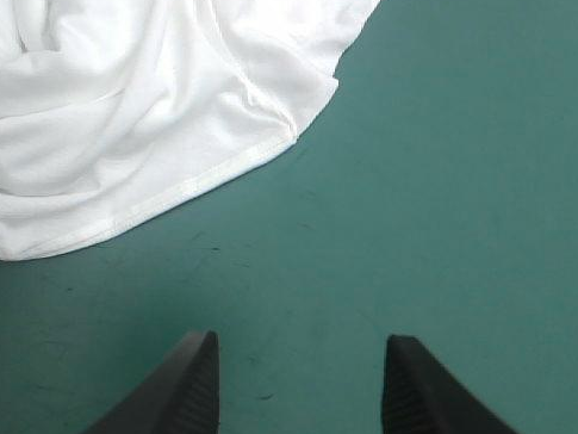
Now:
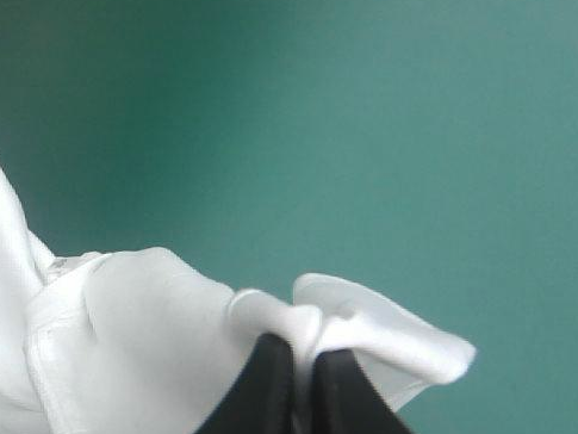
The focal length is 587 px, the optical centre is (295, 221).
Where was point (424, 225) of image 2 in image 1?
[434, 49]
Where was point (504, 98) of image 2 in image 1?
out of view
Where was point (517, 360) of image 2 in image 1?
[500, 194]
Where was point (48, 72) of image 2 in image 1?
out of view
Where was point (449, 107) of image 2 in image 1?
out of view
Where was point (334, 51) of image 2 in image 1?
out of view
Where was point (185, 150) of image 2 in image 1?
out of view
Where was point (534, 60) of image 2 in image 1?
out of view
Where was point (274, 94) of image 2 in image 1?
out of view
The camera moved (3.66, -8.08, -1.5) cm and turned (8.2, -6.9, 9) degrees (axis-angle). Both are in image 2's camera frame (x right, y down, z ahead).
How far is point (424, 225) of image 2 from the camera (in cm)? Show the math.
In image 1: (434, 49)
Lens distortion: small
Corrected for the turn = (434, 49) rotated by (-8.2, 6.9, -9) degrees = (482, 108)
Parallax in y = 108 − 225 = -117 px
Pixels from centre = 108 − 221 = -113 px
Depth = (focal length × move down − pixels from centre × move ahead) ÷ parallax = (587 × (-8.08) − (-113) × (-1.5)) ÷ (-117) = (-4742.96 − 169.5) ÷ (-117) = -4912.46 ÷ (-117) = 42.0 cm
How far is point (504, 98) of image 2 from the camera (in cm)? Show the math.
In image 1: out of view, so can't triangulate
Depth by eye ≈ 46.3 cm
